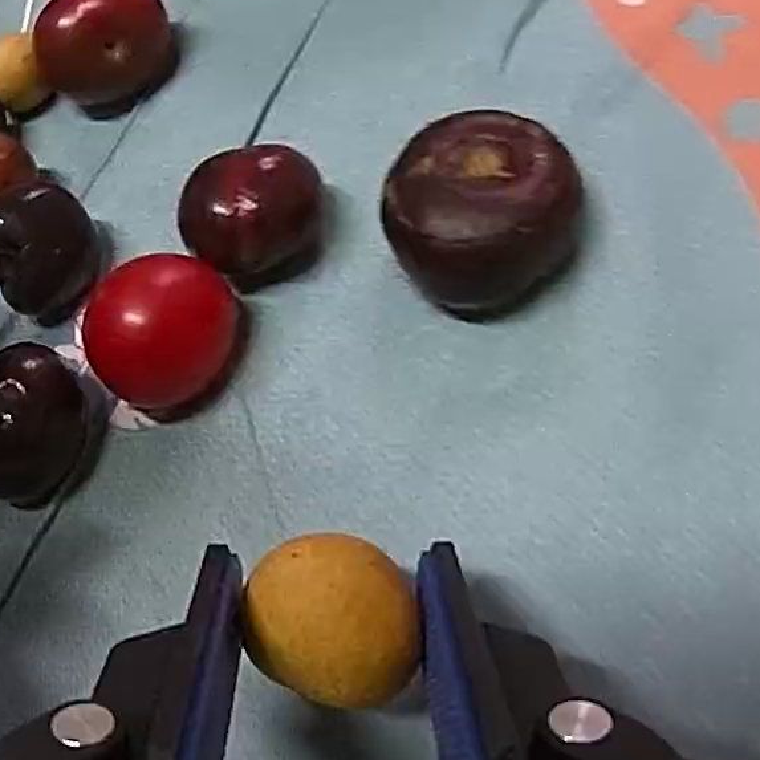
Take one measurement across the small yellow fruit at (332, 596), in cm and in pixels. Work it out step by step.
True span: about 2.4 cm
Endpoints: (332, 533), (332, 706)
Span in the image = 706 - 533 = 173 px
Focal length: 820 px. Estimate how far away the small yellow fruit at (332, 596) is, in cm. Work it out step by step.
Depth = focal length * true span / span in the image = 820 * 2.4 / 173 = 11.4 cm
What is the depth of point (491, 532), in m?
0.138
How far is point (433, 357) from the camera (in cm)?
15.8
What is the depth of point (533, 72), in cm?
18.4
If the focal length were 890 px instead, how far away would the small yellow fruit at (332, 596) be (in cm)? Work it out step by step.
Depth = focal length * true span / span in the image = 890 * 2.4 / 173 = 12.3 cm
